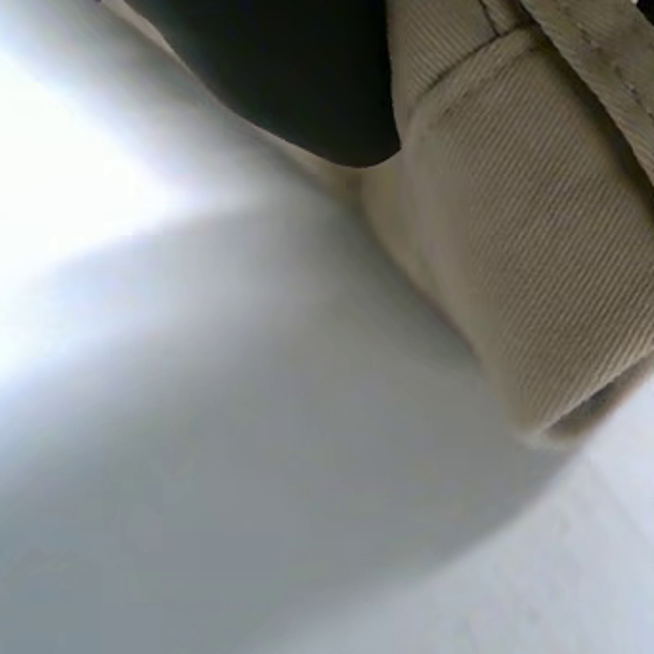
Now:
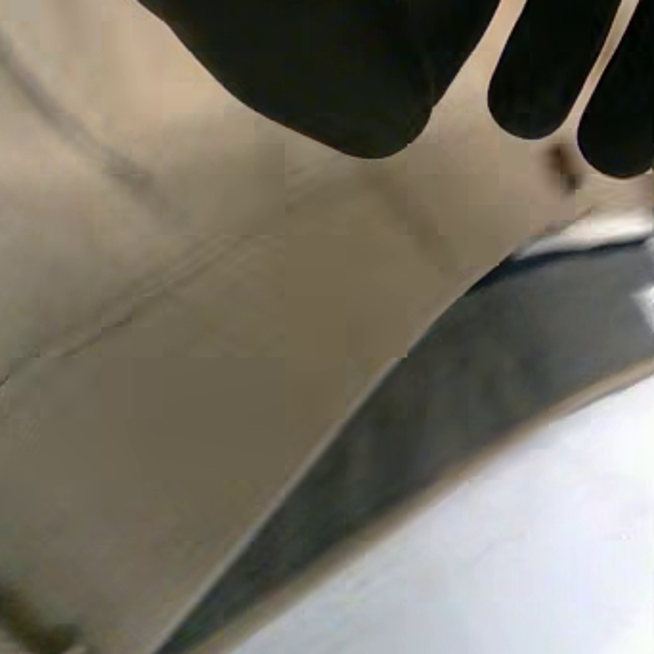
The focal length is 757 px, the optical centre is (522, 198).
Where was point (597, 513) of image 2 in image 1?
out of view
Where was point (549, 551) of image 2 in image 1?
out of view
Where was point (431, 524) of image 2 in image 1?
[618, 453]
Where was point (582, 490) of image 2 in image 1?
out of view
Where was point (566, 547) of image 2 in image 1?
out of view
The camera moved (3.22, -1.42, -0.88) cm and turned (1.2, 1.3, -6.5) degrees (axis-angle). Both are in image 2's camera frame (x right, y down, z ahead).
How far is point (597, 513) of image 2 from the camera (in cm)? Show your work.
Match in image 1: out of view, so can't triangulate
Depth ≈ 20.5 cm
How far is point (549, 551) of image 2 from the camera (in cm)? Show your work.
Match in image 1: out of view, so can't triangulate
Depth ≈ 19.0 cm
